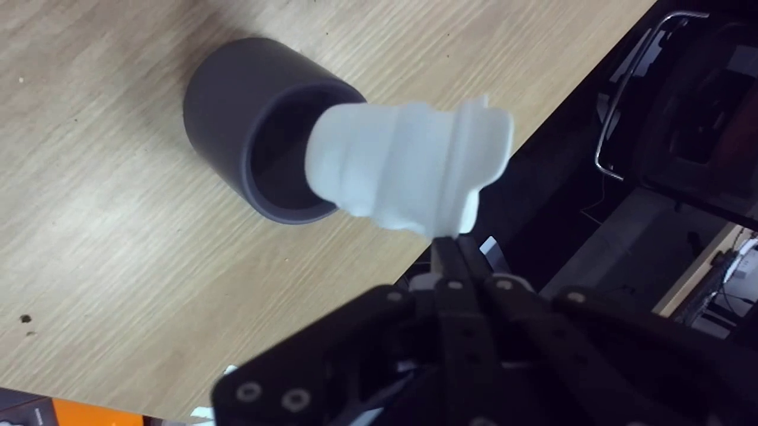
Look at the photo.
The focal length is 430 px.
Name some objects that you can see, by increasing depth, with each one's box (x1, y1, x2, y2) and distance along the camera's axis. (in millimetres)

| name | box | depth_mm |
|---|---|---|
| dark gray cup | [184, 38, 365, 224] | 215 |
| black office chair | [595, 11, 758, 230] | 1385 |

